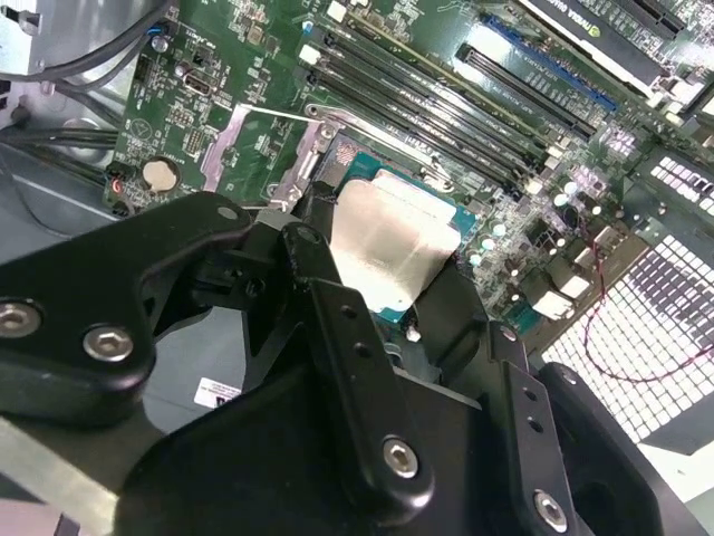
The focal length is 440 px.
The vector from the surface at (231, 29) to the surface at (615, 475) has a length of twenty-five centimetres.
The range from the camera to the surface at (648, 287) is twenty-five centimetres.
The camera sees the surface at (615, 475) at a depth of nine centimetres.
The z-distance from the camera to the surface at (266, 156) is twenty-seven centimetres.
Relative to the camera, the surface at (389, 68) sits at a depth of twenty-four centimetres.
